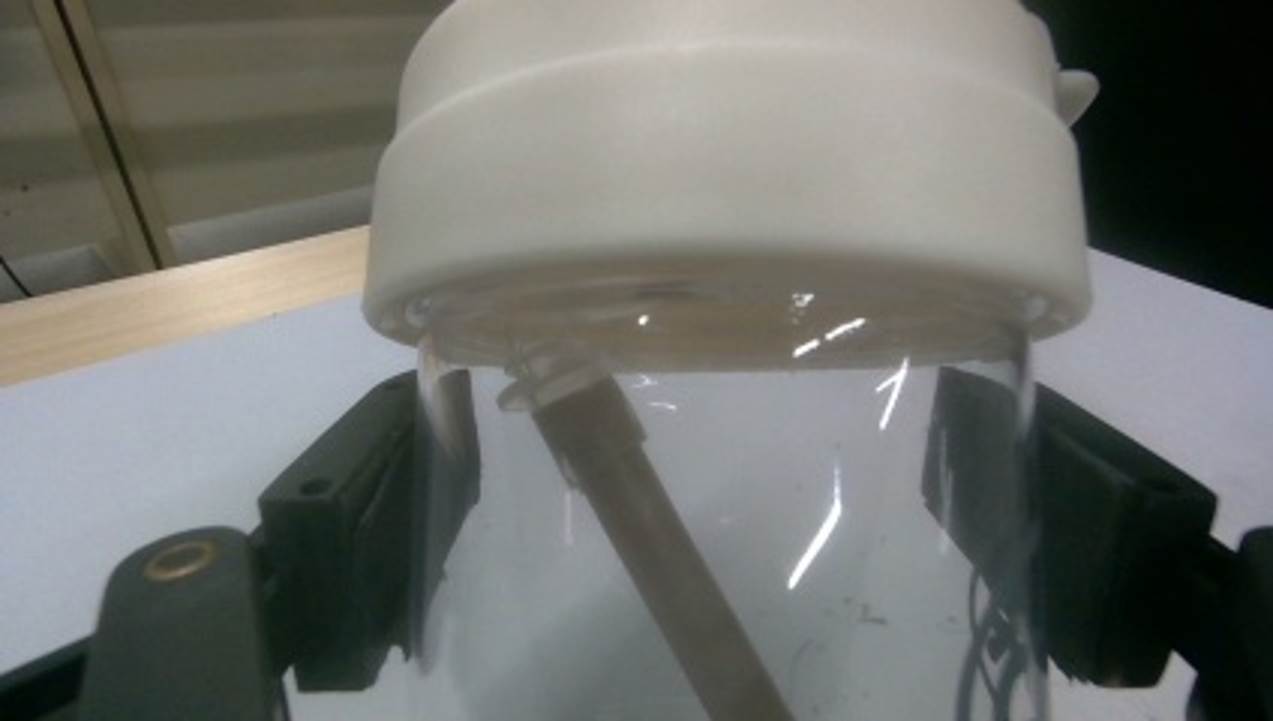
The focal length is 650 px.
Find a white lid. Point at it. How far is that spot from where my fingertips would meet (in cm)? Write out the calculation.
Where the fingertips would meet: at (692, 404), depth ≈ 11.4 cm
White lid: at (749, 133), depth ≈ 5.5 cm
Ahead = object depth − fingertip depth = 5.5 − 11.4 = -5.9 cm
Right of the fingertips ≈ 0.0 cm
Down from the fingertips ≈ -2.7 cm
Total distance = √(ahead² + right² + down²) = √((-5.9)² + 0.0² + (-2.7)²) = 6.5 cm
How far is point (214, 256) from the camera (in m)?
1.24
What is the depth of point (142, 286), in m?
0.29
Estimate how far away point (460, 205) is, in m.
0.06
